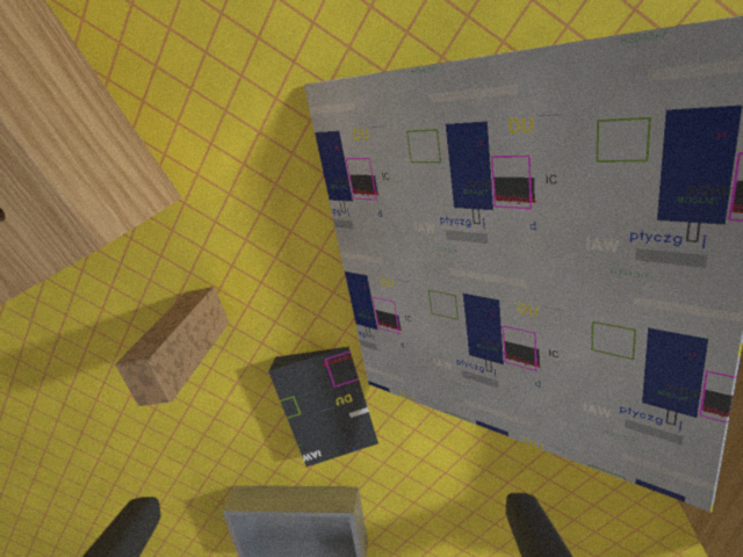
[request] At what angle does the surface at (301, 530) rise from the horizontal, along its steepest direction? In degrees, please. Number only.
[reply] 0
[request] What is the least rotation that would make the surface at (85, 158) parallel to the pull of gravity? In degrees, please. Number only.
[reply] 0
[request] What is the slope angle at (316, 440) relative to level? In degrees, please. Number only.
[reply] 17
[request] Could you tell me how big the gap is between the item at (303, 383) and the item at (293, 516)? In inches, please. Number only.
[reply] 1.4
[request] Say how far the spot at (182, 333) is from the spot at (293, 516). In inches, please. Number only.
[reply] 7.6
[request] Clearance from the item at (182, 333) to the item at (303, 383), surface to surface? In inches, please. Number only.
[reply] 1.4
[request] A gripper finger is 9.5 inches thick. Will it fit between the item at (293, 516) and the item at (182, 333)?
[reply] no
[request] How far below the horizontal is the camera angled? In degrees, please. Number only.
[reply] 63
